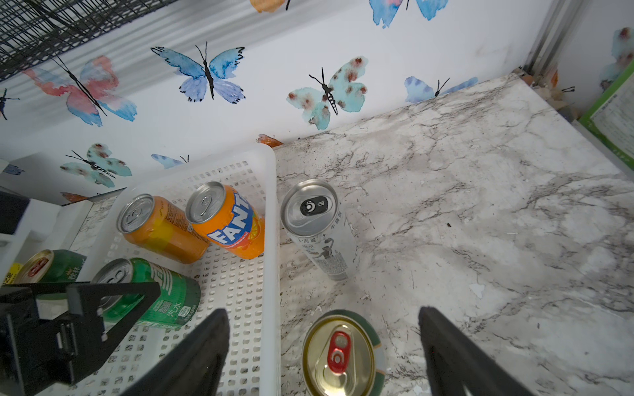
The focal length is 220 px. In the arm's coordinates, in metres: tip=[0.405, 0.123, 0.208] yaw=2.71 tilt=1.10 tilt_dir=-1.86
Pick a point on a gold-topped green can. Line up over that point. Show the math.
Gold-topped green can: pixel (339, 353)
Where the gripper would land: (349, 341)
Gap right in the image ≈ -0.008 m
Gap up in the image ≈ -0.007 m
Image right, in the arm's axes = (cos(yaw), sin(yaw)) = (cos(2.71), sin(2.71)) = (-0.908, 0.418)
Image up, in the arm's axes = (-sin(yaw), cos(yaw)) = (-0.418, -0.908)
Move = gap right × image right + gap up × image up = -0.008 × (-0.908, 0.418) + (-0.007) × (-0.418, -0.908) = (0.010, 0.003) m
Target = tip + move = (0.405, 0.123) + (0.010, 0.003) = (0.415, 0.126) m
Distance to move = √(0.010² + 0.003²) = 0.010 m
Lined up before the move (within 0.02 m)? 0.010 < 0.02, so yes
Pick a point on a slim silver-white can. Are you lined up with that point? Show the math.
Slim silver-white can: pixel (319, 226)
Where the gripper would land: (349, 341)
Gap right in the image ≈ -0.015 m
Gap up in the image ≈ 0.073 m
Image right, in the arm's axes = (cos(yaw), sin(yaw)) = (cos(2.71), sin(2.71)) = (-0.908, 0.418)
Image up, in the arm's axes = (-sin(yaw), cos(yaw)) = (-0.418, -0.908)
Move = gap right × image right + gap up × image up = -0.015 × (-0.908, 0.418) + 0.073 × (-0.418, -0.908) = (-0.017, -0.073) m
Target = tip + move = (0.405, 0.123) + (-0.017, -0.073) = (0.388, 0.050) m
Distance to move = √((-0.017)² + (-0.073)²) = 0.075 m
Lined up (within 0.02 m)? 0.075 ≥ 0.02, so no
